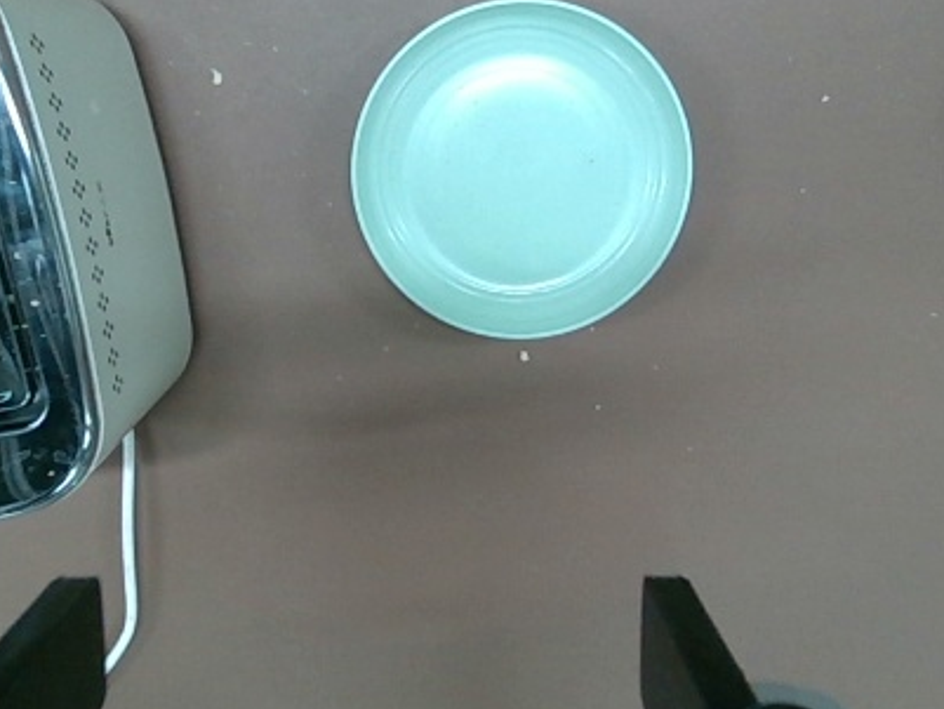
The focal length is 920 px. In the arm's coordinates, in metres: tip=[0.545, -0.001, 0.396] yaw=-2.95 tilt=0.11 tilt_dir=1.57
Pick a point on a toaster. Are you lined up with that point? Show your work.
Toaster: pixel (121, 215)
Spot straight below the gripper: (429, 226)
Offset right in the picture ≈ -0.151 m
Offset up in the picture ≈ 0.025 m
Picture right, in the arm's axes = (cos(yaw), sin(yaw)) = (cos(-2.95), sin(-2.95)) = (-0.982, -0.190)
Picture up, in the arm's axes = (-sin(yaw), cos(yaw)) = (0.190, -0.982)
Move = offset right · picture right + offset up · picture up = -0.151 · (-0.982, -0.190) + 0.025 · (0.190, -0.982) = (0.153, 0.004) m
Goal = tip + move = (0.545, -0.001) + (0.153, 0.004) = (0.698, 0.003) m
Distance to move = √(0.153² + 0.004²) = 0.153 m
Lined up (within 0.02 m)? 0.153 ≥ 0.02, so no
